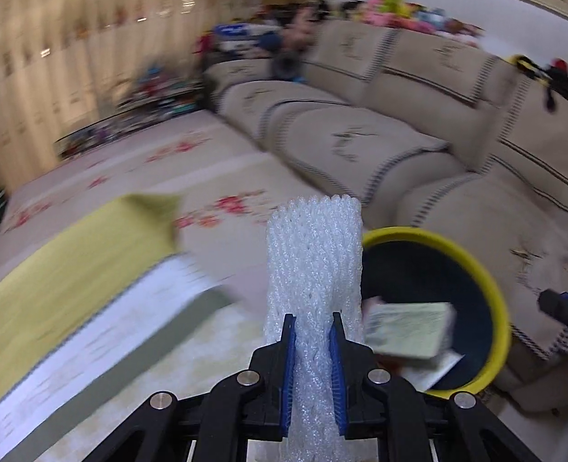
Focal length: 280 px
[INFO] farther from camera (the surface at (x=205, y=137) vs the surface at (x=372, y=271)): the surface at (x=205, y=137)
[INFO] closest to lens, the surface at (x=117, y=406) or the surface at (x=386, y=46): the surface at (x=117, y=406)
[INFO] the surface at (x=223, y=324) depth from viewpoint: 8.2 inches
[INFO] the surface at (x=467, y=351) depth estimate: 11.6 inches
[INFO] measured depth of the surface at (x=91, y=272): 8.9 inches
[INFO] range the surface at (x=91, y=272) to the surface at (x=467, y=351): 18.2 inches
